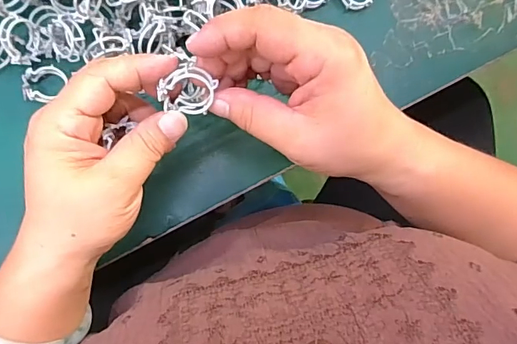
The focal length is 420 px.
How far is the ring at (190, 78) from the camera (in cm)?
22.6
